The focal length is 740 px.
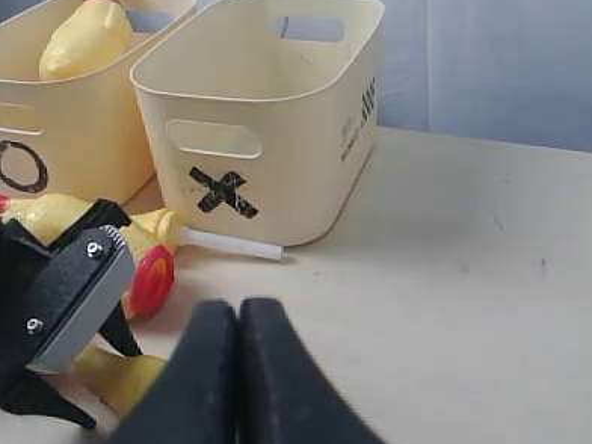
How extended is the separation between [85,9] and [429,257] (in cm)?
37.9

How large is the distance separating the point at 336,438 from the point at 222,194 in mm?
528

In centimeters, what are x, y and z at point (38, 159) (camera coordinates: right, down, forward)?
(-22.7, -5.5, 64.2)

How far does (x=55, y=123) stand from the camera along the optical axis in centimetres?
61.1

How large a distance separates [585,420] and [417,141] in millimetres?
355

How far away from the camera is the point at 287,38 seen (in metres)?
0.786

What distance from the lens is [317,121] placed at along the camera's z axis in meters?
0.562

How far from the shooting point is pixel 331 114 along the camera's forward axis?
57.2 cm

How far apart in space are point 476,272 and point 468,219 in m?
0.070

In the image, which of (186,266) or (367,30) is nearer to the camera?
(186,266)

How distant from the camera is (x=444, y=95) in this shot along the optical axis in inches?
34.77

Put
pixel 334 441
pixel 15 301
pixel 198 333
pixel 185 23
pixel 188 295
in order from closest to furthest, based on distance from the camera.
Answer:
pixel 334 441
pixel 198 333
pixel 15 301
pixel 188 295
pixel 185 23

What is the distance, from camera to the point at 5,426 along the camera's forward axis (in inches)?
19.19

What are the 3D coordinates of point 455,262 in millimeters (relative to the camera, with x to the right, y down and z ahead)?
(123, 30, 597)

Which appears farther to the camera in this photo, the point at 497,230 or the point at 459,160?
the point at 459,160

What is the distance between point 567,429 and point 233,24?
48.2 centimetres

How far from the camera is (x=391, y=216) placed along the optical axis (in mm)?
655

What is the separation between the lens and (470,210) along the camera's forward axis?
65.3 cm

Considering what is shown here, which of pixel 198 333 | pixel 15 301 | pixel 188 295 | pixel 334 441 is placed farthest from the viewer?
pixel 188 295

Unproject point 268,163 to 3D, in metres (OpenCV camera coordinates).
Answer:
(-0.021, -0.045, 0.570)

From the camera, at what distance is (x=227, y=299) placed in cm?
57.7

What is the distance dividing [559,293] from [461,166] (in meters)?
0.187

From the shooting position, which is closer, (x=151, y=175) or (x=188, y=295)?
(x=188, y=295)
